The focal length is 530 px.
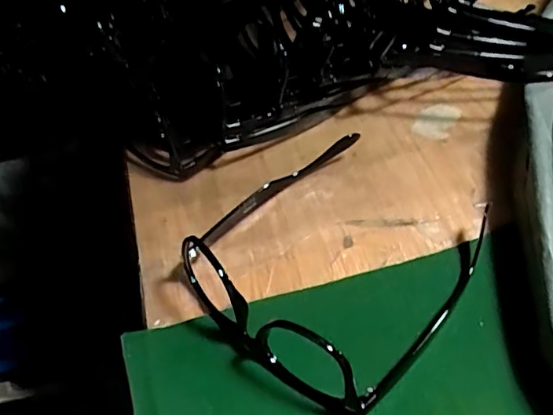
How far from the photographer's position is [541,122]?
339 mm

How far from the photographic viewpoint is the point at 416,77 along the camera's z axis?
1.429ft

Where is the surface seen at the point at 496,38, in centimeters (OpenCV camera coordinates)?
(16.9, -13.0, 40.7)

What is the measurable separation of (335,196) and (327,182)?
14 millimetres

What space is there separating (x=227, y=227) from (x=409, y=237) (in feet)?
0.40

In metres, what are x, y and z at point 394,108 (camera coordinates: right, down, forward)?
(0.095, -0.079, 0.427)

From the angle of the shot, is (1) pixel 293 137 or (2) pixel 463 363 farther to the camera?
(1) pixel 293 137

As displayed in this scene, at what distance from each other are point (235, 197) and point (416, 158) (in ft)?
0.45

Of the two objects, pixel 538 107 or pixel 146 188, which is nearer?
pixel 538 107

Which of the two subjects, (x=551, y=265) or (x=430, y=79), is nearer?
(x=551, y=265)

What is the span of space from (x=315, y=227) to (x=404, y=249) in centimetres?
6.1

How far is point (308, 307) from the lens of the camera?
0.33 meters

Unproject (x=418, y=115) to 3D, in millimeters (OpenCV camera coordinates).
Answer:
(112, -72, 417)

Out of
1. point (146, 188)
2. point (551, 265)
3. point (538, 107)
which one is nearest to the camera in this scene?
point (551, 265)

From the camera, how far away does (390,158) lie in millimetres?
392

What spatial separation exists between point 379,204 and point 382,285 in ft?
0.20

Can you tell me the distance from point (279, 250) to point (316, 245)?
0.081 ft

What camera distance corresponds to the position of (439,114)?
1.360 feet

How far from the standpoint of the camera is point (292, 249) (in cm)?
35.0

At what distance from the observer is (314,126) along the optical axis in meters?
0.42

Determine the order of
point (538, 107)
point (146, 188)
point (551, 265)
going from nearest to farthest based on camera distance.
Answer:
point (551, 265)
point (538, 107)
point (146, 188)

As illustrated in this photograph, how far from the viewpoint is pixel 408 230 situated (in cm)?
35.0

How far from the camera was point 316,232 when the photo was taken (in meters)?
0.36
